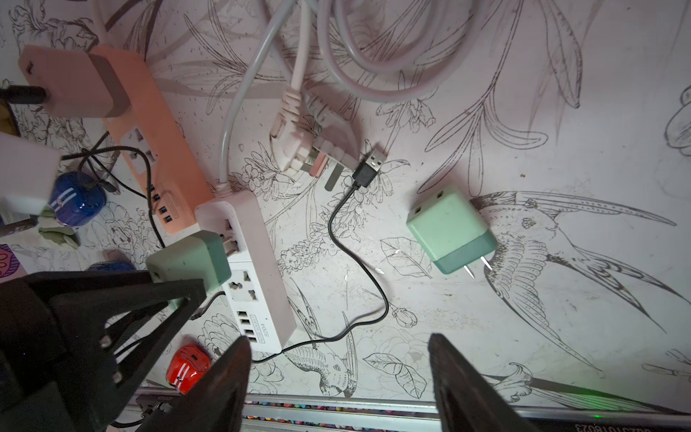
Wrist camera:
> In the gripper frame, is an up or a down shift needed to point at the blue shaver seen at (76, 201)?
down
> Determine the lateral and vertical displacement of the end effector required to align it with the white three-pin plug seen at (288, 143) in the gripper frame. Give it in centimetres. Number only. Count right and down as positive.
(-3.8, -5.1)
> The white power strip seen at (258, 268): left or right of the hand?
left
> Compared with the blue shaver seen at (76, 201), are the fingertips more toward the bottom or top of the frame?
bottom
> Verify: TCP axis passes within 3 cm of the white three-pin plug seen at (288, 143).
nope
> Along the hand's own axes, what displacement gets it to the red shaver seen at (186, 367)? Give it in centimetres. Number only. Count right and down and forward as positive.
(-21.1, +24.0, +14.5)
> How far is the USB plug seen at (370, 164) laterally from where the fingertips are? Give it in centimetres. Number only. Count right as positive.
+2.2
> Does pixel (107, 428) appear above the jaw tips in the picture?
nope
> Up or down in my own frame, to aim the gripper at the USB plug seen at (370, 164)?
up
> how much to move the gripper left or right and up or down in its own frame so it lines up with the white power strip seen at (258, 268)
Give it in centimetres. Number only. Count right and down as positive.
(-8.0, +6.3)
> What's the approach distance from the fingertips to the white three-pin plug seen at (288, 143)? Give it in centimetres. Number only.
11.3
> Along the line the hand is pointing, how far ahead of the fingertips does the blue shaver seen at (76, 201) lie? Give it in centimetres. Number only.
20.2
